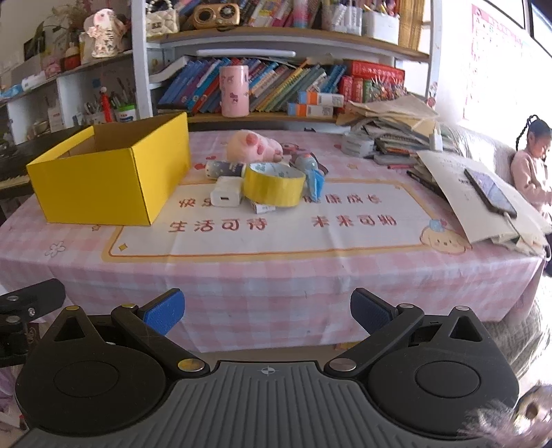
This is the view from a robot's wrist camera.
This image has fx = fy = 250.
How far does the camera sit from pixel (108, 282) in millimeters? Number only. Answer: 275
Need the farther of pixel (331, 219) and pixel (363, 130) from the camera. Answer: pixel (363, 130)
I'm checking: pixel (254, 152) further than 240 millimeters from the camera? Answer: Yes
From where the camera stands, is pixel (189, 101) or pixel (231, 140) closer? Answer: pixel (231, 140)
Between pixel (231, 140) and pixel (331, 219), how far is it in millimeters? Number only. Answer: 237
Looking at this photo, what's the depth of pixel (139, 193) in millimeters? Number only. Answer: 305
